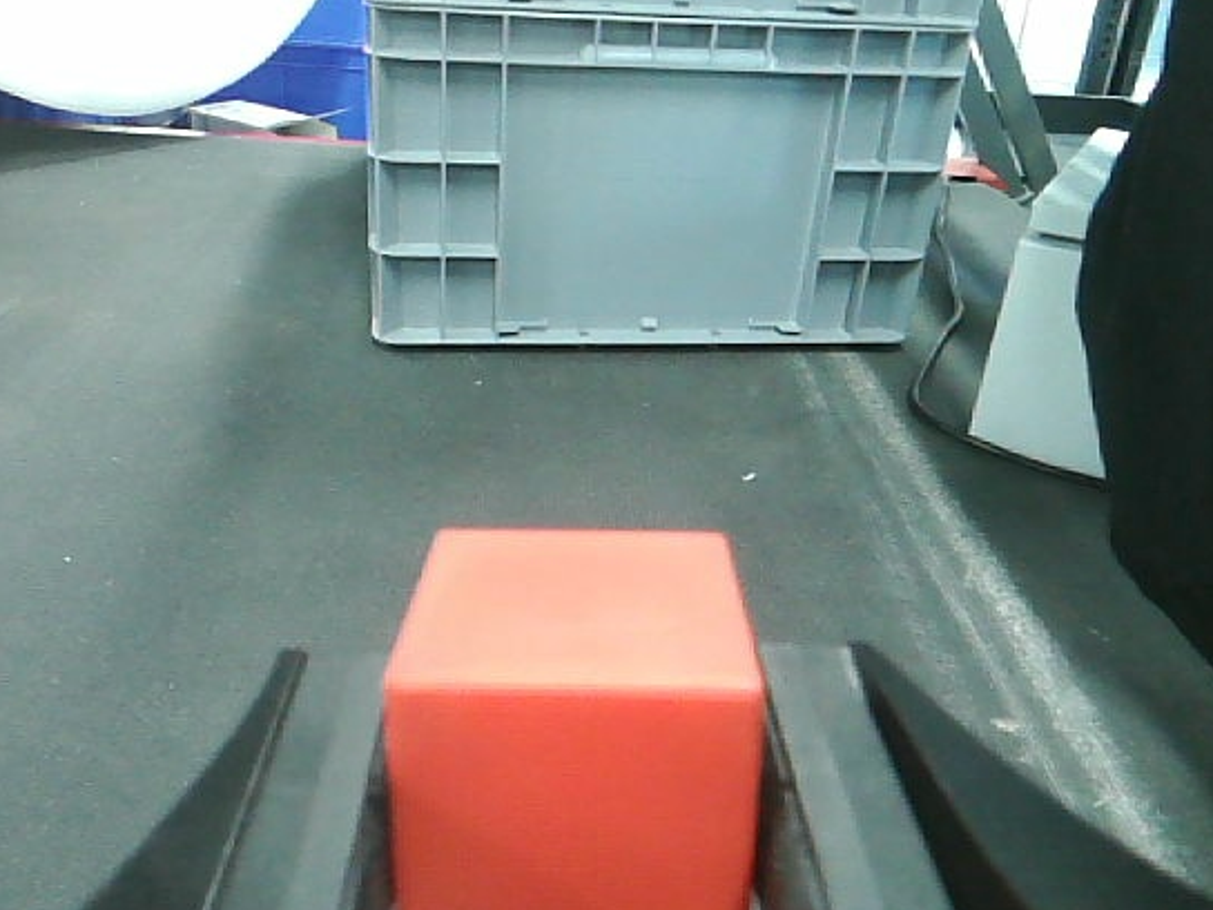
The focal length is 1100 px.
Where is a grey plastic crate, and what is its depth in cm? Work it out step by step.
Position in the image: (652, 134)
Opposite edges: (372, 174), (936, 184)
Size in pixels = √((936 - 372)² + (184 - 174)²) = 564 px
Actual size ≈ 38.5 cm
Distance from the camera = focal length · actual size / size in pixels = 1100 · 38.5 / 564 = 75.1 cm
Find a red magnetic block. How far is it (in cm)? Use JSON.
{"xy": [574, 750], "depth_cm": 9.3}
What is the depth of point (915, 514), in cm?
61.2
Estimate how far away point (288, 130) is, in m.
1.432
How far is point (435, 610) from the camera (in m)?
0.106
